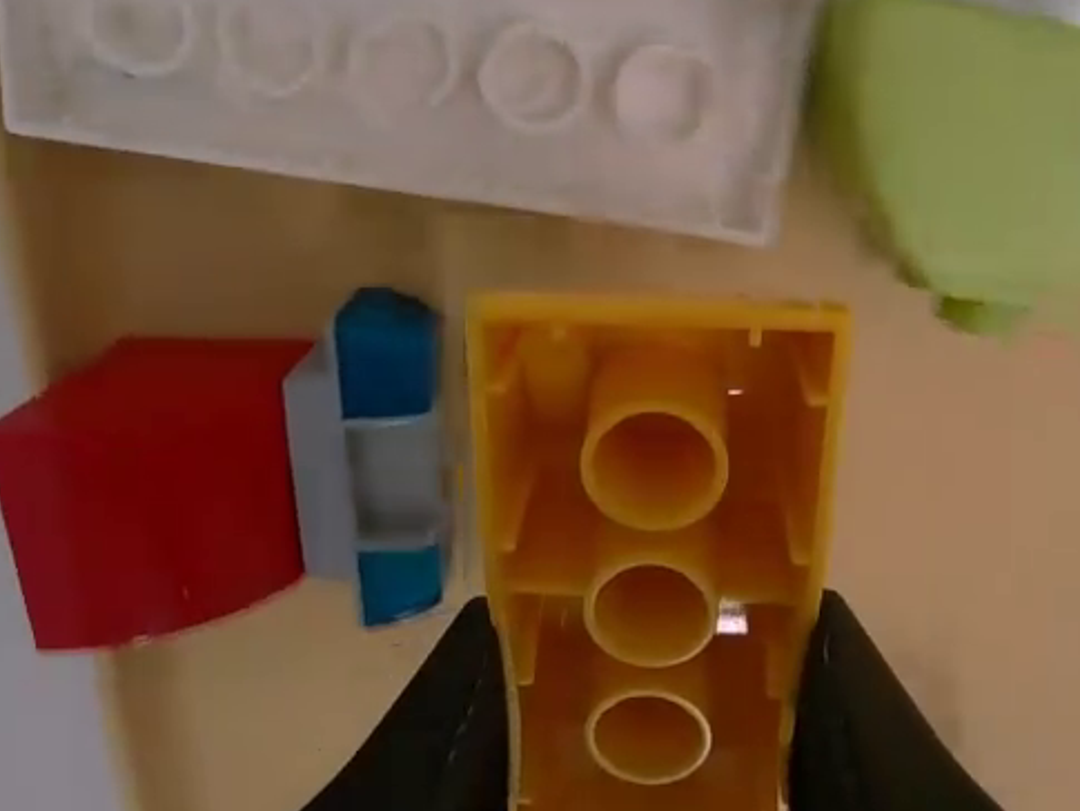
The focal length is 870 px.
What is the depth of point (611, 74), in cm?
10.8
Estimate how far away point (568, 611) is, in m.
0.094
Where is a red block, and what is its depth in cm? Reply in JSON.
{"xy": [150, 491], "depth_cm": 11.2}
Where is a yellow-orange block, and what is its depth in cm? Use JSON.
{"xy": [651, 558], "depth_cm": 8.2}
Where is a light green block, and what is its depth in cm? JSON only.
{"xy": [996, 132], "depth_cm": 8.9}
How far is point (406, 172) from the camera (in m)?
0.112
